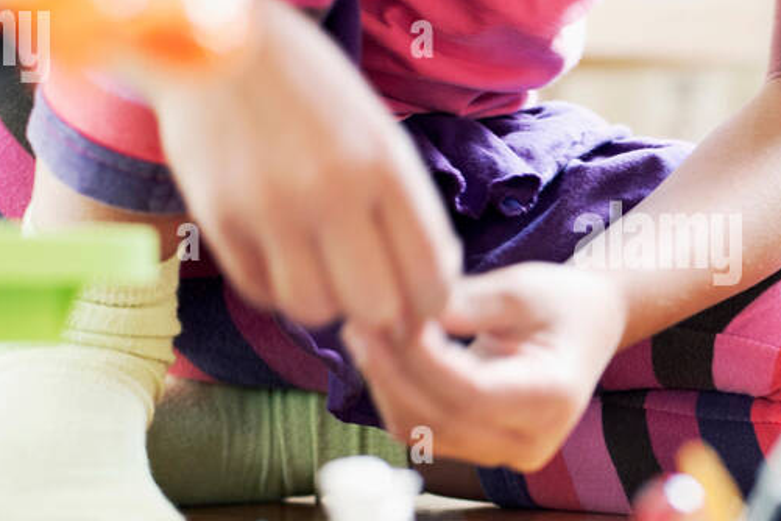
### Can you estimate how far the green sock at (251, 443) is from the white sock at (81, 432)? Measure in cm. A rough figure will do.
27

### Quick one: depth of the white sock at (81, 432)? Measure in cm. A rough figure will do.
101

### Guess how far the green sock at (251, 443) is from the lens. Measure in cm. A rough figure will do.
128

